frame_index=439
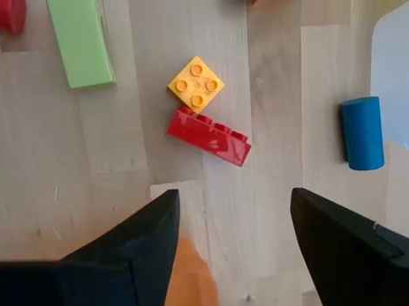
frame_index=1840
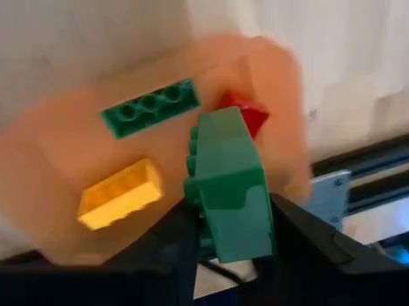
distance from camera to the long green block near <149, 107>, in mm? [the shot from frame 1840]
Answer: 188
